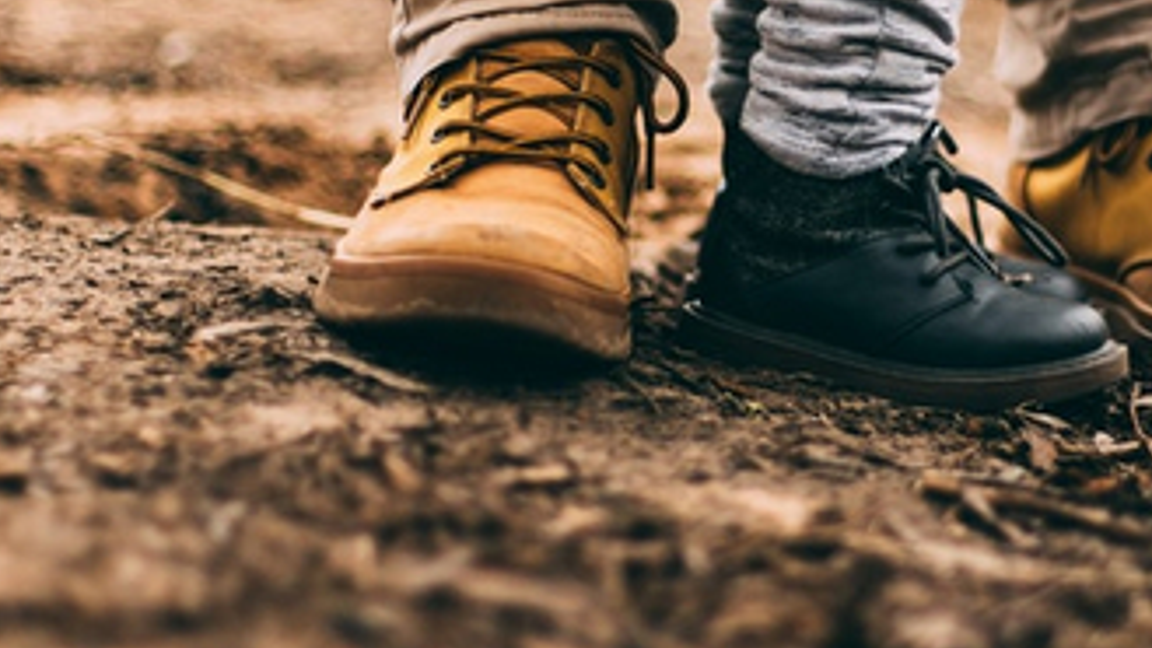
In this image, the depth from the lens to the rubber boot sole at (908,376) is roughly eighty-four centimetres.
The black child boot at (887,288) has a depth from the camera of eighty-five centimetres.
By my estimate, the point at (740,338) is eighty-six centimetres from the camera.
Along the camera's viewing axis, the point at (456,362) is eighty centimetres out.
